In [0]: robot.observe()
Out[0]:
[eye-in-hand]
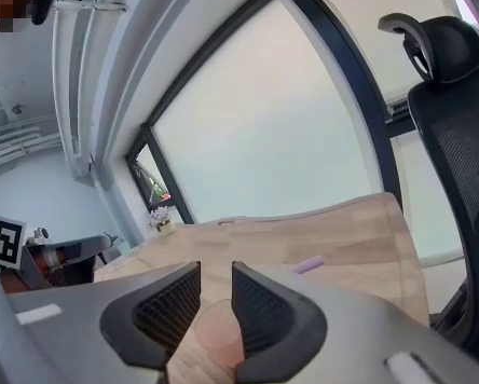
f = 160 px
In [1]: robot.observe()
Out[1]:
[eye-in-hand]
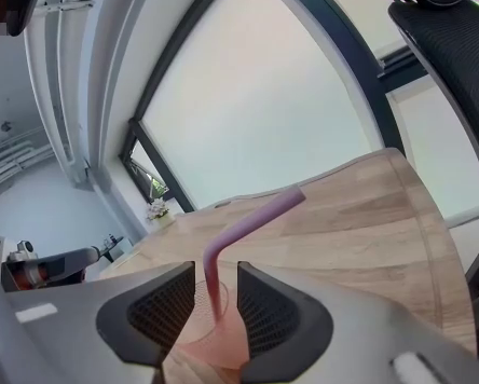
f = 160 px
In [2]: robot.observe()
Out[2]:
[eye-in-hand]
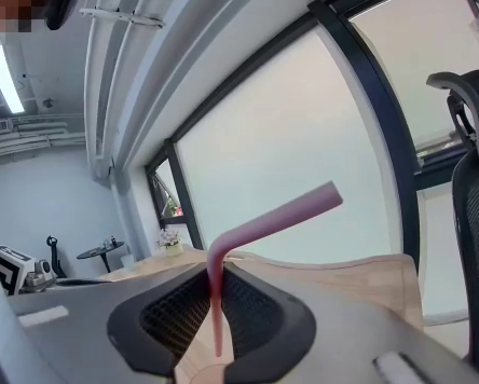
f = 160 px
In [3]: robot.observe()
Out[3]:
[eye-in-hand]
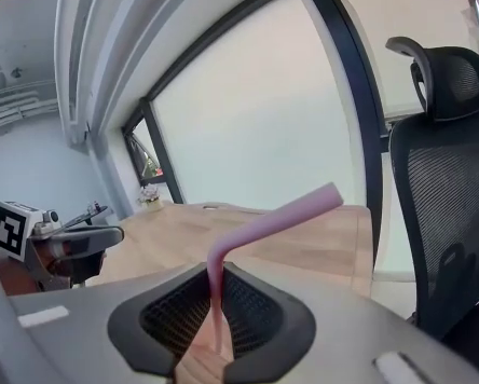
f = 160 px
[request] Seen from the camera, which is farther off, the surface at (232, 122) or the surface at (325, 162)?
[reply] surface at (232, 122)
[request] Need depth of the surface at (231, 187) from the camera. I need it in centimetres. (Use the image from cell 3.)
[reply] 126.1
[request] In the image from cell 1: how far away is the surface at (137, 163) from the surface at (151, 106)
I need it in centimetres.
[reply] 112.2
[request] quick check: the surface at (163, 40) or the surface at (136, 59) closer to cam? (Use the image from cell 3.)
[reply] surface at (163, 40)
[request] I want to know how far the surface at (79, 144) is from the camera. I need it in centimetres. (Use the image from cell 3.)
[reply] 207.0
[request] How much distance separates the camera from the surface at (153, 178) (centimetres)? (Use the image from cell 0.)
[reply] 212.2
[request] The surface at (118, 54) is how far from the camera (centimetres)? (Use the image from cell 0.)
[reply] 70.1
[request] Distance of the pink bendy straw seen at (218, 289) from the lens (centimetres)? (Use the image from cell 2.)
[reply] 10.1
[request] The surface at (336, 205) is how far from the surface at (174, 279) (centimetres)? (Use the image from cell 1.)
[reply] 34.2
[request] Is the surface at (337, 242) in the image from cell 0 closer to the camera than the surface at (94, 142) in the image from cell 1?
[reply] yes
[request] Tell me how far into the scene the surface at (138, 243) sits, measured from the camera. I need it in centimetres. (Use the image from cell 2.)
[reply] 251.2
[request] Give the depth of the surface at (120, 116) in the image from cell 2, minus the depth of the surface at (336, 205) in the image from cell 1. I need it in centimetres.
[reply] 83.0
